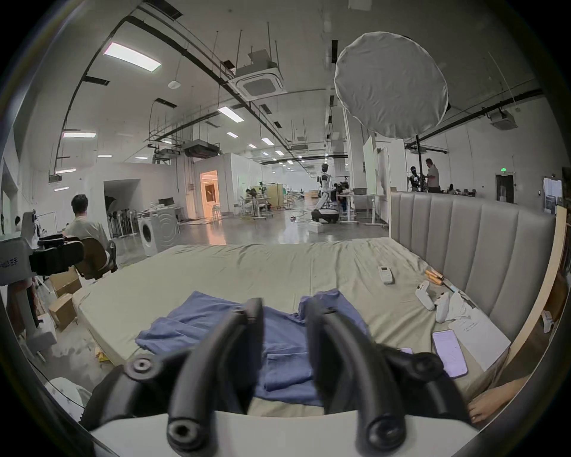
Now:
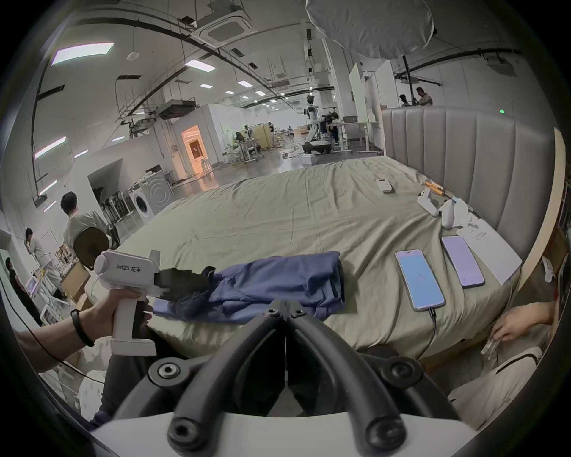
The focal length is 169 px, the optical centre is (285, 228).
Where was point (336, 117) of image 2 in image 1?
[347, 187]
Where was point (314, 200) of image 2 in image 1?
[316, 285]
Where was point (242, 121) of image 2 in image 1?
[259, 176]
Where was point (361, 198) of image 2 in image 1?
[362, 288]
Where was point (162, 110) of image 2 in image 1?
[188, 147]
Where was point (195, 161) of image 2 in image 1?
[207, 204]
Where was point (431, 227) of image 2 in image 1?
[425, 322]
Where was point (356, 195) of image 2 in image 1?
[357, 285]
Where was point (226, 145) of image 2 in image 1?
[239, 197]
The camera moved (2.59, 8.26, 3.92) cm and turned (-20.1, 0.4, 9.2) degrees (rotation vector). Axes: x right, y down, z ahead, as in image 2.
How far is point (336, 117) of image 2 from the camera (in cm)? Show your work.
In image 1: (347, 187)
Lens distortion: too large to triangulate
Depth by eye ≈ 440.7 cm
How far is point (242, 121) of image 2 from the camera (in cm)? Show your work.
In image 1: (259, 176)
Lens distortion: too large to triangulate
Depth by eye ≈ 662.7 cm
